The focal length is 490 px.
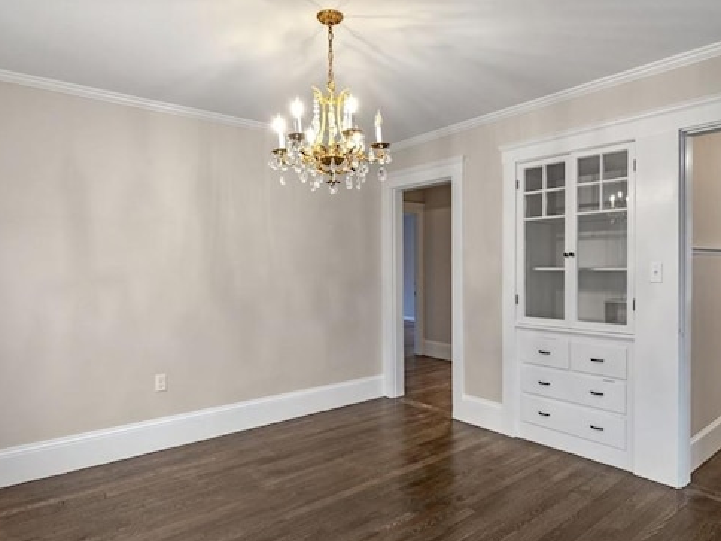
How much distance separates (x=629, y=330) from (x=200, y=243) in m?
3.15

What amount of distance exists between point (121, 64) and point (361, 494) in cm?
292

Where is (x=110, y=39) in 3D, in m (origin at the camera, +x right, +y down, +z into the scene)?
(-1.32, -1.22, 2.67)

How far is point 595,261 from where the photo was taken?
11.1 feet

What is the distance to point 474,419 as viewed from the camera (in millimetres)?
4052

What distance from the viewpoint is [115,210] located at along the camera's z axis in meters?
3.50

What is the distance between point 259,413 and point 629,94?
3631 millimetres

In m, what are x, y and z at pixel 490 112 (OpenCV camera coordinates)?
(1.03, -1.24, 3.84)

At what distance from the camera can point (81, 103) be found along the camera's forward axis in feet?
11.1

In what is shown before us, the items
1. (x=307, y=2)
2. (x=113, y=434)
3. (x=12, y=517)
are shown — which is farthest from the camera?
(x=113, y=434)

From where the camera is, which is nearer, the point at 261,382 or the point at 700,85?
the point at 700,85

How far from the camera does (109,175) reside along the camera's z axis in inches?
137

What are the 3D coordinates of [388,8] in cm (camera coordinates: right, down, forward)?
(13, -123, 231)

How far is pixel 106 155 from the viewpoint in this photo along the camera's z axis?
3480mm

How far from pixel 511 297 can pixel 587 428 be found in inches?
42.1

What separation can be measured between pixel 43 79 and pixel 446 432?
148 inches

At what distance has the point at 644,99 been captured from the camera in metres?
3.02

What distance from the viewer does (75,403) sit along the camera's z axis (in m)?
3.34

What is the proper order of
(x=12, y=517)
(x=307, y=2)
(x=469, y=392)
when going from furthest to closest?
(x=469, y=392)
(x=12, y=517)
(x=307, y=2)

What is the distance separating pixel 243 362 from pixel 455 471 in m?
1.93

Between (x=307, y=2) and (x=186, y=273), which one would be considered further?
(x=186, y=273)

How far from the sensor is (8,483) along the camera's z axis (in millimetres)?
3085

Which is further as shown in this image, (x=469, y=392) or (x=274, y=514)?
(x=469, y=392)
